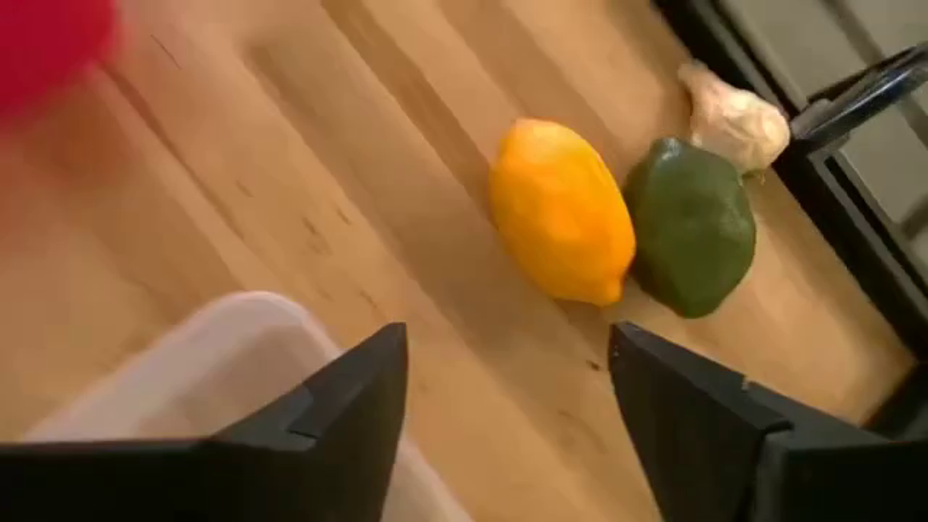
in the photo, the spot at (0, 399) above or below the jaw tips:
Below.
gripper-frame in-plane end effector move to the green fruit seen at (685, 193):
0.073 metres right / 0.016 metres up.
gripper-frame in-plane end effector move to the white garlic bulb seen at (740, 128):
0.106 metres right / 0.038 metres up.
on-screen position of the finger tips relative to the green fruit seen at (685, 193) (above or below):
Below.
